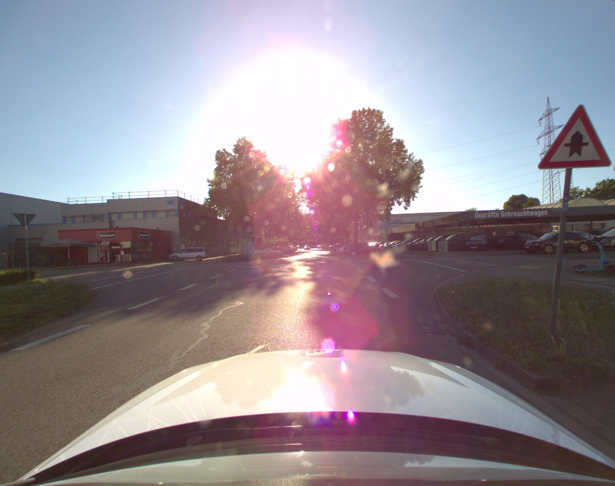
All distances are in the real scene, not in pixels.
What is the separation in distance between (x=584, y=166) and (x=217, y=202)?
4020cm

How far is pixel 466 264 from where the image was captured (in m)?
14.9

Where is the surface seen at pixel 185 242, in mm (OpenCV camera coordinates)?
(-17589, -2, 40420)

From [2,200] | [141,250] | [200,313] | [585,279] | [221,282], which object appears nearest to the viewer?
[200,313]

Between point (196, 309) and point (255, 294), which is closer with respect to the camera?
point (196, 309)

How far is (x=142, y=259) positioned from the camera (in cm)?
3283

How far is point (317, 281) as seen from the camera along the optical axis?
10.8 metres

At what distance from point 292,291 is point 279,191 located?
4025cm

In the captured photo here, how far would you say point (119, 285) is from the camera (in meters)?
13.3

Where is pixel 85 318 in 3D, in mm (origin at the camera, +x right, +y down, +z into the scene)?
(-5488, 1864, 6998)

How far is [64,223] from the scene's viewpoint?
42.0 m

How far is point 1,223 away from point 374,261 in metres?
53.2

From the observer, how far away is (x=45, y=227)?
4205 cm

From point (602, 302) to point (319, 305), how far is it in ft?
18.0

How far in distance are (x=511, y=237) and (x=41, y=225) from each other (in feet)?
199

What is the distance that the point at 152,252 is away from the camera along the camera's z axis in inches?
1359

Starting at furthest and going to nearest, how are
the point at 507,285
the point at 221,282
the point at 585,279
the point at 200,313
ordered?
the point at 221,282 > the point at 585,279 > the point at 507,285 > the point at 200,313

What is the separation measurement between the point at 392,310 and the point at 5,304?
8.78 meters

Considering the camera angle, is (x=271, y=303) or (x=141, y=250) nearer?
(x=271, y=303)

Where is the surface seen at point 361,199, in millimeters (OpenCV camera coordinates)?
(7208, -5776, 36351)

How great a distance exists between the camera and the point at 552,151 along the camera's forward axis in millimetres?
3354

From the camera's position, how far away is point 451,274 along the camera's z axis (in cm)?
1177
